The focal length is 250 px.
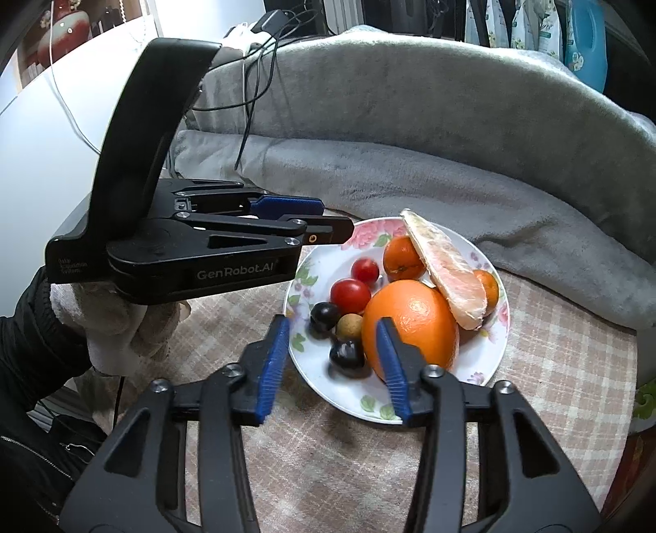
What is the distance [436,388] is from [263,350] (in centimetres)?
6.3

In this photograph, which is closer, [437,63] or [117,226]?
[117,226]

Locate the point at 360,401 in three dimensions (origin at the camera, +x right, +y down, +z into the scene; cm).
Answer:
(2.0, 9.2, 14.5)

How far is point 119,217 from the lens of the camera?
7.3 centimetres

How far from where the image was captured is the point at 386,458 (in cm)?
13.6

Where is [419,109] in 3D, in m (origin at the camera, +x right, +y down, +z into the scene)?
(0.090, -0.150, 0.210)

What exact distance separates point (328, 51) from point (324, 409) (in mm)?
340

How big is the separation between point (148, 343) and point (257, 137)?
1.056 ft

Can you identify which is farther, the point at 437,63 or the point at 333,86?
the point at 333,86

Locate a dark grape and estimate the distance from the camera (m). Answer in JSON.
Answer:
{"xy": [347, 356], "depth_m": 0.162}

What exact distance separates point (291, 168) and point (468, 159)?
0.208 m

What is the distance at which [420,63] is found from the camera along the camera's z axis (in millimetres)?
171

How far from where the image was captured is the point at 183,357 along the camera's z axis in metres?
0.205

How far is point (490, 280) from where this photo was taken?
0.521 ft

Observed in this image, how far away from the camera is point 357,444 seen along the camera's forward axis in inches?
5.77

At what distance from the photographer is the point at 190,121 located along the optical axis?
16.22 inches

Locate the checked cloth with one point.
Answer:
[566, 369]

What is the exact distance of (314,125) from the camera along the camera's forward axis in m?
0.295

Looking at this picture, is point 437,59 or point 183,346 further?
point 183,346
